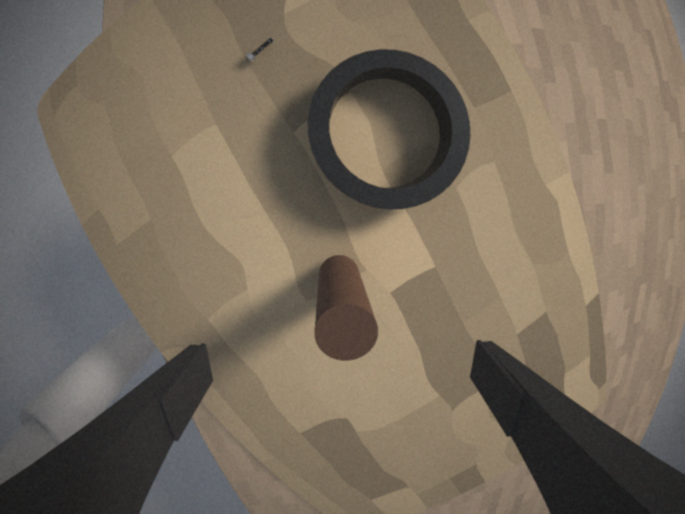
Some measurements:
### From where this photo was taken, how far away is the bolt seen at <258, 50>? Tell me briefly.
I'd estimate 0.180 m.

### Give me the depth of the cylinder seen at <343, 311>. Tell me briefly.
Looks like 0.135 m.

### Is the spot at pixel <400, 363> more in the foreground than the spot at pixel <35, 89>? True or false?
True.

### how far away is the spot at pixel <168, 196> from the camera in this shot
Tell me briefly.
That's 0.206 m.

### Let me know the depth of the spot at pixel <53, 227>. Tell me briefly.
Somewhere near 0.829 m.

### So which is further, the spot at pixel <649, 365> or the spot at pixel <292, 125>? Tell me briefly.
The spot at pixel <649, 365> lies farther out.

